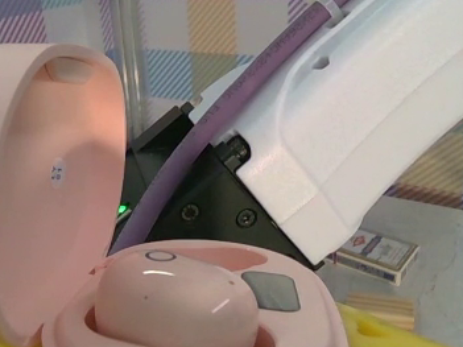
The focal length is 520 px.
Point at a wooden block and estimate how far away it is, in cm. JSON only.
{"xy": [395, 310], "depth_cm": 47.1}
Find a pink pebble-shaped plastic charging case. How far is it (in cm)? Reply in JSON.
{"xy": [23, 172], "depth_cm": 7.5}
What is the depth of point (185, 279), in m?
0.065
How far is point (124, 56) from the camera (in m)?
0.917
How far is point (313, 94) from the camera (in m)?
0.151
